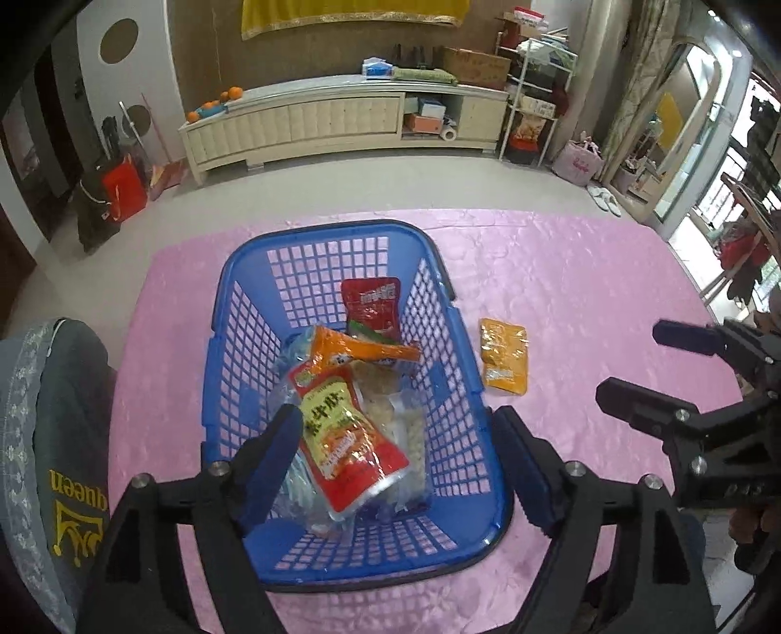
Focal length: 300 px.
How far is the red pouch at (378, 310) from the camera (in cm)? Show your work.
Actual span ≈ 5.2 cm
Opposite edges: (345, 310), (398, 310)
Apparent span = 398 - 345 = 53 px
Depth = focal length * actual span / apparent span = 300 * 5.2 / 53 = 29.4 cm
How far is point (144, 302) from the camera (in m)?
0.344
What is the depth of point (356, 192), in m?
1.217
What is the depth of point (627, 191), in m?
1.718
